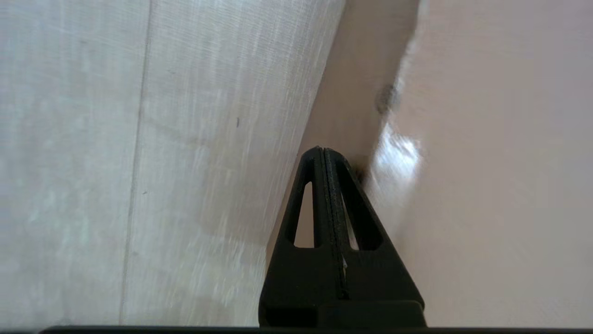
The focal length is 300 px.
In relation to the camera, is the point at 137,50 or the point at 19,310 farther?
the point at 19,310

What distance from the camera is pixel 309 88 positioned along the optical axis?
0.255 metres

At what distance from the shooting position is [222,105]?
0.838 ft

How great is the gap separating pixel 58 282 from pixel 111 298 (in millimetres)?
55

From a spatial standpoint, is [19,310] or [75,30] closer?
[75,30]

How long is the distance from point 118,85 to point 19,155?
112 mm

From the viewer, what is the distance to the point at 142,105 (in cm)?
25.1

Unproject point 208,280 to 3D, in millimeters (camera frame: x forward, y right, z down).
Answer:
(334, -95, 128)

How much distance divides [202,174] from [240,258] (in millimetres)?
105

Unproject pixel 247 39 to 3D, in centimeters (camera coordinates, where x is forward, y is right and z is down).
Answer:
(23.6, -3.6, -9.8)

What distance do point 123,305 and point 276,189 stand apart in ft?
0.748

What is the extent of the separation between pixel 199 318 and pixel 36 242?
0.187m

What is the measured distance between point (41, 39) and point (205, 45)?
0.393 feet

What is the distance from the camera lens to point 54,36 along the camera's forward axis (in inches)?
8.93

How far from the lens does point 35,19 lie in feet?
0.727

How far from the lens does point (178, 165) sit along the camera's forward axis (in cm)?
27.6

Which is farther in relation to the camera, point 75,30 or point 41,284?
point 41,284

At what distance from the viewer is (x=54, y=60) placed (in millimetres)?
233

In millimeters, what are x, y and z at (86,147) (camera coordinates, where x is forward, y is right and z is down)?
(263, -180, -15)

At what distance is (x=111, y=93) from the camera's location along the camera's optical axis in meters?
0.246

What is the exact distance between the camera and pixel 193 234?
30.8 centimetres
